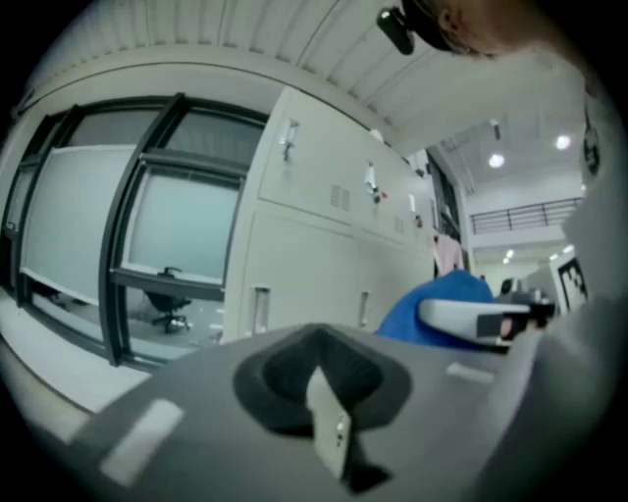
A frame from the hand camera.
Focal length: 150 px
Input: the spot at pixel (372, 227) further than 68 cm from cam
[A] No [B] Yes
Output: A
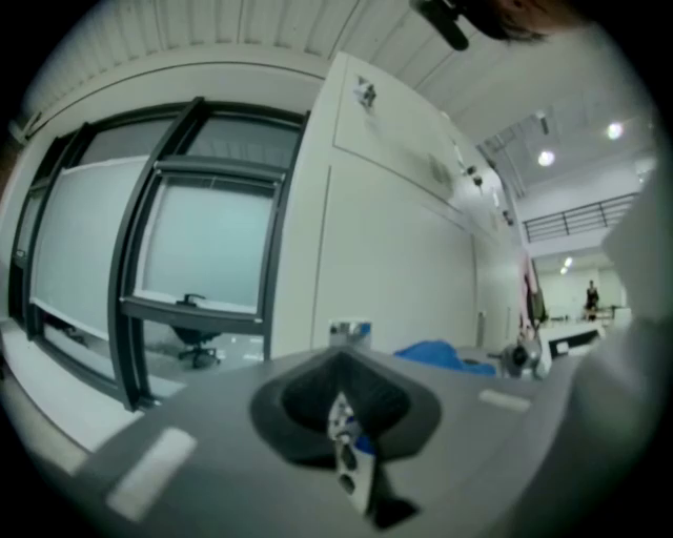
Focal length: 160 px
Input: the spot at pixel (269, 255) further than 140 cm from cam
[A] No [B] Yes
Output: A
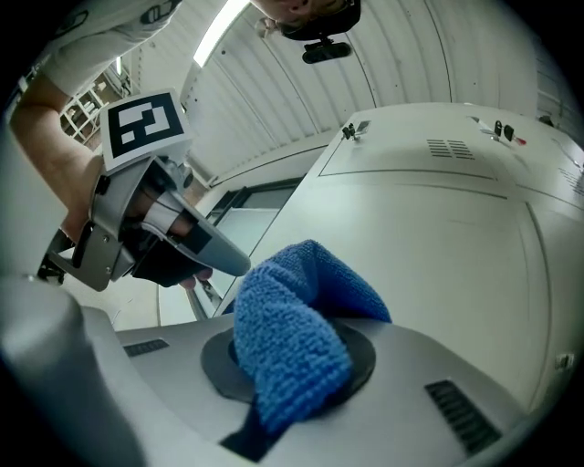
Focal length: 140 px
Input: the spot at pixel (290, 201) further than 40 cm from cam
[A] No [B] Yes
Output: A
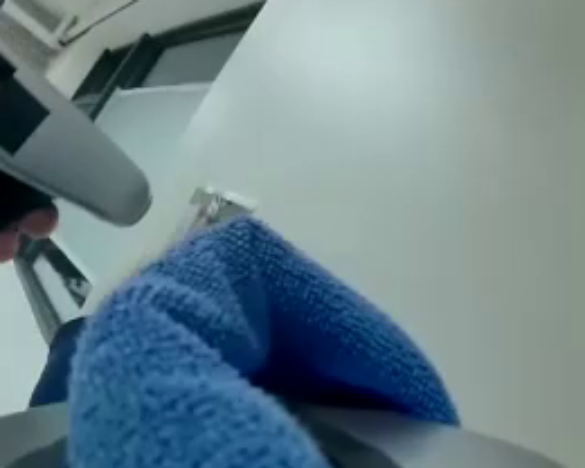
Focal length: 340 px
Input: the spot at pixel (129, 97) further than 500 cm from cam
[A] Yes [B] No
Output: B
